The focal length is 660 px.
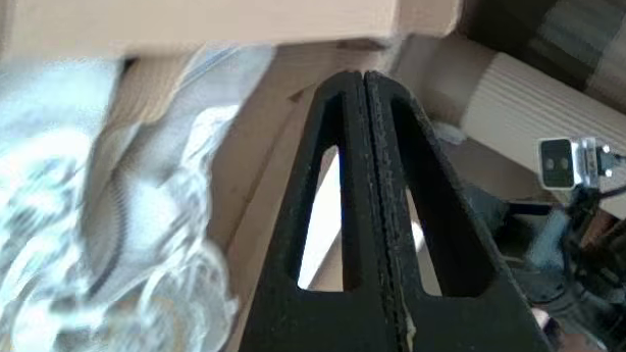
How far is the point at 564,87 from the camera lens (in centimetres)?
126.1

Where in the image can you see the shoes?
(60, 225)

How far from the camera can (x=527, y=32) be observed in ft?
4.589

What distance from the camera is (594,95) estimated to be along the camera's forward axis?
1322mm

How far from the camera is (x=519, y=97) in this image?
1.273 metres

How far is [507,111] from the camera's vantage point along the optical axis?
4.192ft
